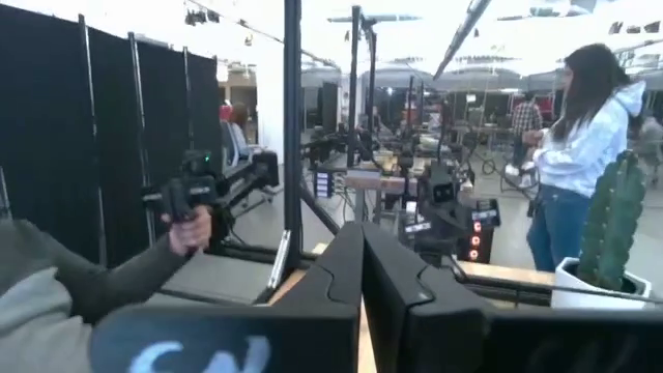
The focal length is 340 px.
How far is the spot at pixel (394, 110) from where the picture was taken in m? 3.67m
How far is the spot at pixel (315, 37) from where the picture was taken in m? 3.57m
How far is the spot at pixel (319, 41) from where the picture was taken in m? 3.57m
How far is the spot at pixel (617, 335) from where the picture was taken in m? 0.03m
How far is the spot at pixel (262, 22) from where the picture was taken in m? 3.55m
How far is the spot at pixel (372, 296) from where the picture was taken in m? 0.08m
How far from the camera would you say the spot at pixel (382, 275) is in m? 0.08m
